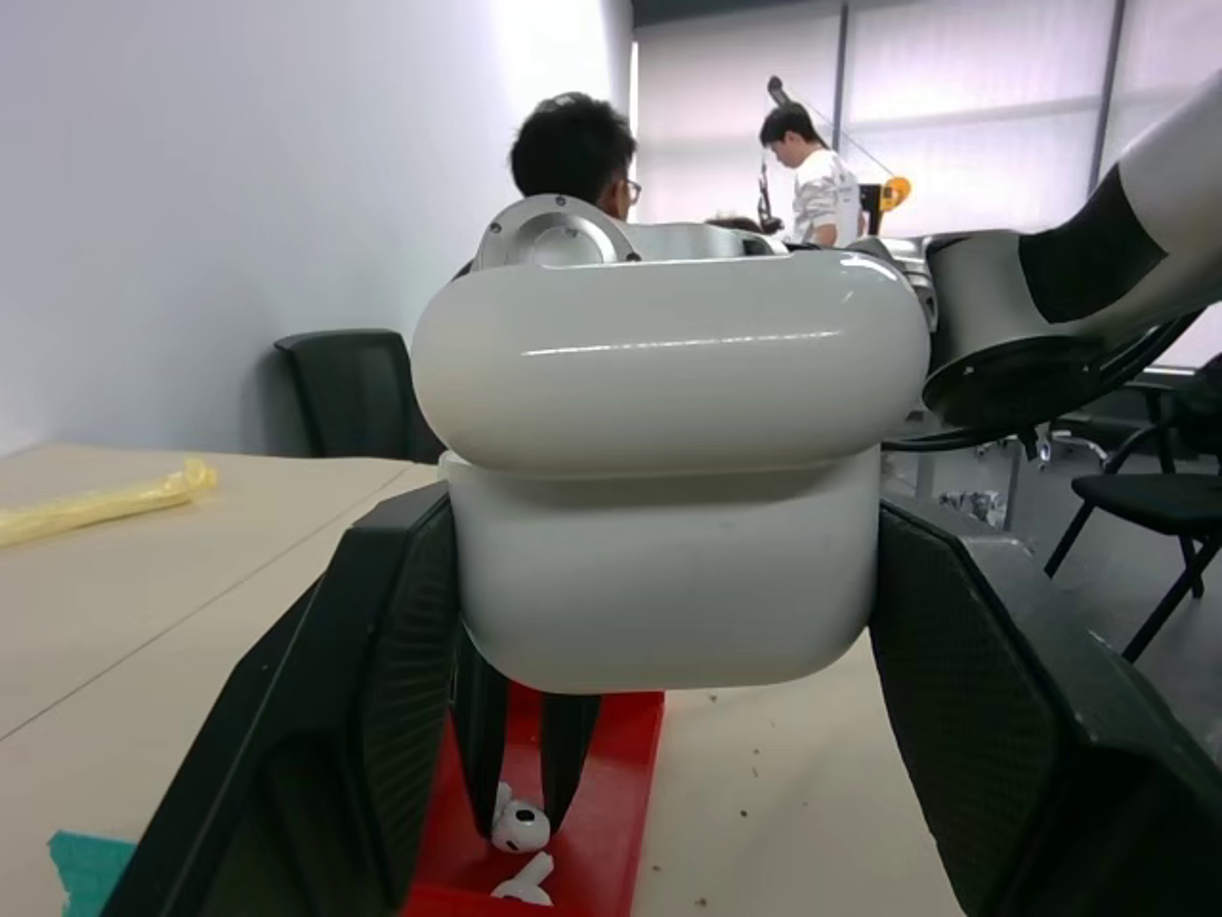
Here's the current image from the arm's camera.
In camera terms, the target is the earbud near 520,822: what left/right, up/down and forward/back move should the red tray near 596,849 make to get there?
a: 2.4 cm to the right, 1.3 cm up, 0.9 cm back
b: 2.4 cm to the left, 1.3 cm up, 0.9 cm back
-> b: 2.4 cm to the left, 1.3 cm up, 0.9 cm back
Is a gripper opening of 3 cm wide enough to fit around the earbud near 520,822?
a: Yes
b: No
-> a: Yes
